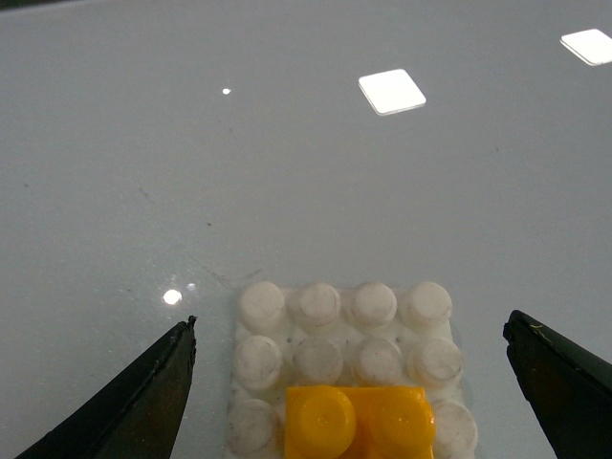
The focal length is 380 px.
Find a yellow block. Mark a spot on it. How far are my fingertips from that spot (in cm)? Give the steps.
Where the fingertips would meet: at (339, 315), depth ≈ 10.2 cm
Yellow block: at (354, 421), depth ≈ 14.9 cm
Forward = object depth - fingertip depth = 14.9 - 10.2 = 4.7 cm
Right of the fingertips ≈ 1.0 cm
Down from the fingertips ≈ 5.2 cm
Total distance = √(forward² + right² + down²) = √(4.7² + 1.0² + 5.2²) = 7.1 cm
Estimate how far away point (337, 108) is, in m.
0.350
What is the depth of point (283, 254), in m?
0.262
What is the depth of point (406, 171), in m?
0.306
